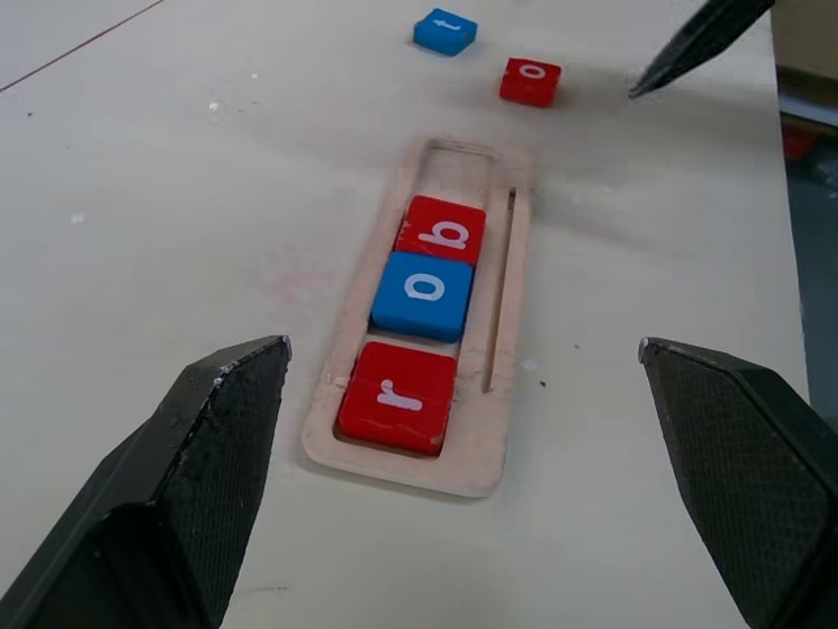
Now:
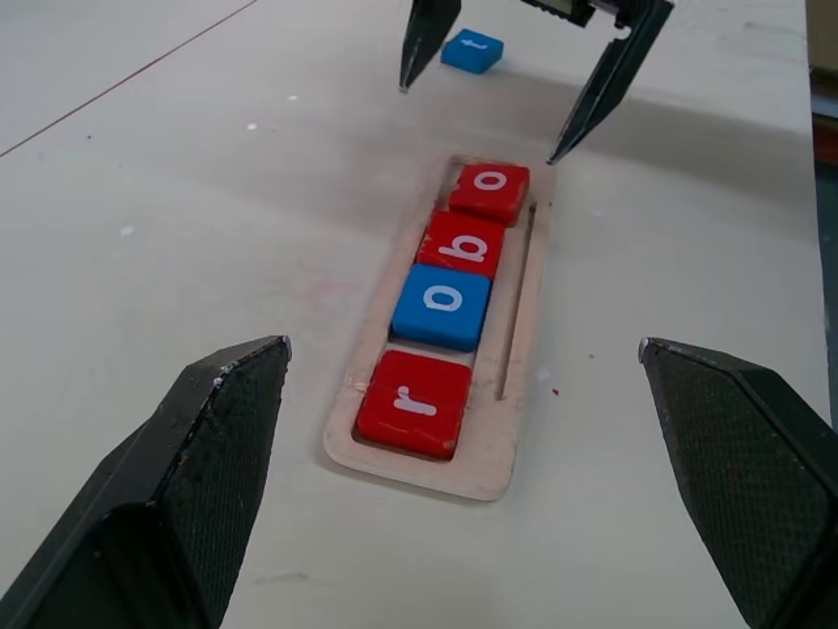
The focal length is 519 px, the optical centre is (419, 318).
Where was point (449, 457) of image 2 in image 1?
[437, 454]
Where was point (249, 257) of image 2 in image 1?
[215, 244]
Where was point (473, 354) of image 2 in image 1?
[457, 345]
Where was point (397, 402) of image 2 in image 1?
[380, 397]
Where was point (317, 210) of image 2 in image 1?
[288, 194]
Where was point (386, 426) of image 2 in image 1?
[370, 422]
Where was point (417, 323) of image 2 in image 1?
[398, 313]
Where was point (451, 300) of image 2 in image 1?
[432, 289]
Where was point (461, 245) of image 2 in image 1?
[442, 232]
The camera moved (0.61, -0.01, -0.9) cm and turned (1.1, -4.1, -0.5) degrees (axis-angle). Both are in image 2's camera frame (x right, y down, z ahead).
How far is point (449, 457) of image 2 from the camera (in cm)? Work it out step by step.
Same point in image 1: (437, 454)
Lens distortion: small
Corrected for the turn = (437, 454) rotated by (-1.1, 4.1, 0.5) degrees = (473, 466)
Disparity in x = 473 - 449 = 24 px
Pixels from centre = 473 - 419 = 54 px
Depth = (focal length × move right - pixels from centre × move ahead) / disparity = (519 × 0.61 - 54 × (-0.9)) / 24 = (316.59 - (-48.6)) / 24 = 365.19 / 24 = 15.2 cm
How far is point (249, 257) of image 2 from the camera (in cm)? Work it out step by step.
Same point in image 1: (215, 244)
Lens distortion: small
Corrected for the turn = (215, 244) rotated by (-1.1, 4.1, 0.5) degrees = (258, 254)
Disparity in x = 258 - 249 = 9 px, too small to triangulate
Estimated depth ≈ 20.5 cm
